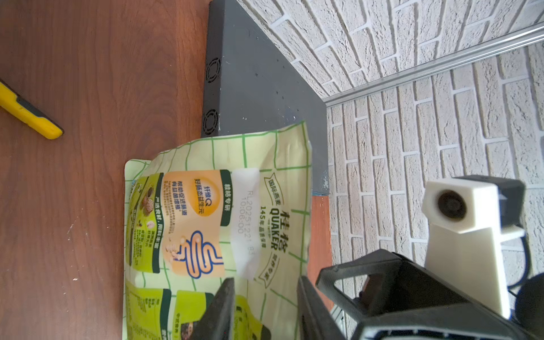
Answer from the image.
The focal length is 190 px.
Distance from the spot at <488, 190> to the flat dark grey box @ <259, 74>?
13.3 in.
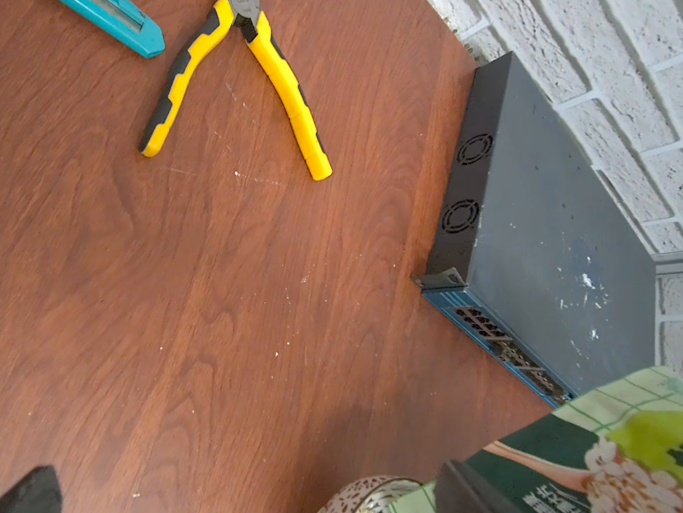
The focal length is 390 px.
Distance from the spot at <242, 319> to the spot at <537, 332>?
12.2 in.
